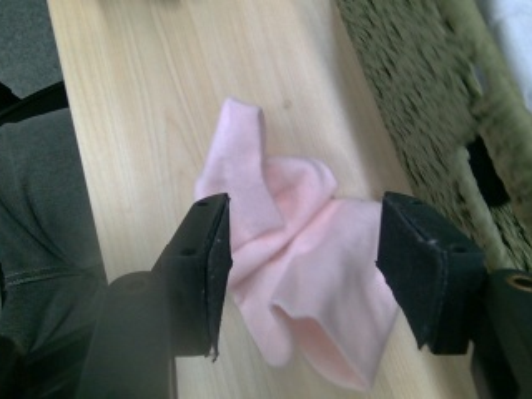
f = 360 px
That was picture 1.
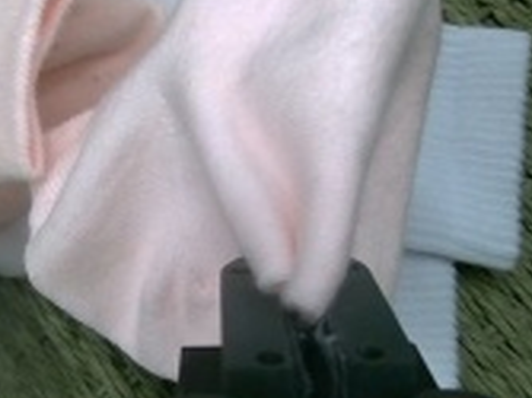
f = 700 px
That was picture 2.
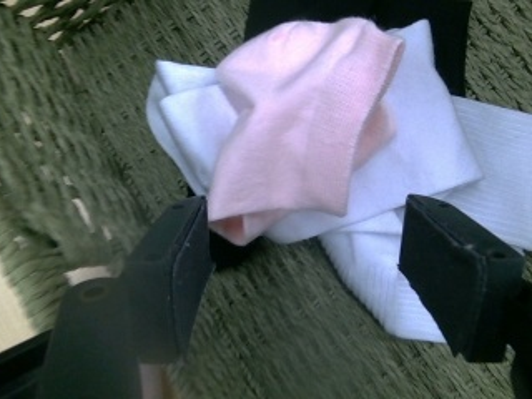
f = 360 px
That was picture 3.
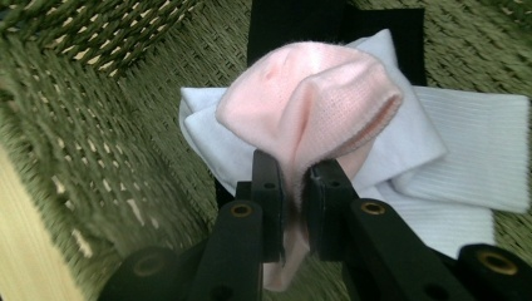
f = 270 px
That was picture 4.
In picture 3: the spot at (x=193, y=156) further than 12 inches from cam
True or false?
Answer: false
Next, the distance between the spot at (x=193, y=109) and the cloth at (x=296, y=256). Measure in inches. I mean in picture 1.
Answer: 4.8
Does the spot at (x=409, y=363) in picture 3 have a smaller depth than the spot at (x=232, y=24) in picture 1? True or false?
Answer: true
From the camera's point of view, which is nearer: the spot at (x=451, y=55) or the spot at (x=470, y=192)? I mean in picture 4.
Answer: spot at (x=470, y=192)
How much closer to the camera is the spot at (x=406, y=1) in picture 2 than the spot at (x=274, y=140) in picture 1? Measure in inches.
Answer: 4.8
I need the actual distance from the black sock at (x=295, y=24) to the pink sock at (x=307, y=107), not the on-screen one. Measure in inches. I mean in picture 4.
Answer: 4.9
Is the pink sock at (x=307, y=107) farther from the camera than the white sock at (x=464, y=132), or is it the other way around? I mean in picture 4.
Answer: white sock
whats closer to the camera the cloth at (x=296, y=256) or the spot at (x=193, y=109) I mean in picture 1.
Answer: cloth at (x=296, y=256)
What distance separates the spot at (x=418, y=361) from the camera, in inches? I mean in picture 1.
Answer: 7.6
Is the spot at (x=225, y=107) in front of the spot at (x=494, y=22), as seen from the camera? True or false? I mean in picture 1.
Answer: false
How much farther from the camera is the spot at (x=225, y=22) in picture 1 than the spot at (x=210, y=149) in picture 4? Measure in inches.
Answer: 3.6
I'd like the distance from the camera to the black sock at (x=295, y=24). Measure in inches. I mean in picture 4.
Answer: 7.6
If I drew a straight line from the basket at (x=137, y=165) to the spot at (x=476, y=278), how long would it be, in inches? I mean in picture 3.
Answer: 7.4
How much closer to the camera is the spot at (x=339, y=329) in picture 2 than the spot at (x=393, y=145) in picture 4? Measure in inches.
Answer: 2.6
